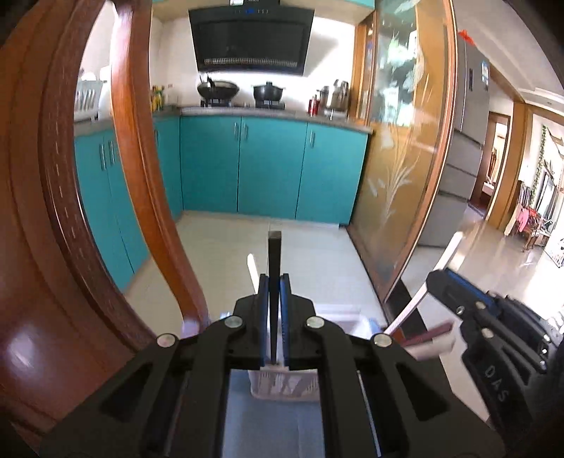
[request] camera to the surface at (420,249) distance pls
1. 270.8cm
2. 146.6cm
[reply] 2
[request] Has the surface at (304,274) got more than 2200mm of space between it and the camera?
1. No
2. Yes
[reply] 1
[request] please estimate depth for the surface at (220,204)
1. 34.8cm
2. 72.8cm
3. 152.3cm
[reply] 3
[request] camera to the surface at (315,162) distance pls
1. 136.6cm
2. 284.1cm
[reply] 1
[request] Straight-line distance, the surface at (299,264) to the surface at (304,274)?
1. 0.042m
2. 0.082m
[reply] 2
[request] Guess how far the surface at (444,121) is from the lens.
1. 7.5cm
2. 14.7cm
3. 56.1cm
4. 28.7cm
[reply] 3
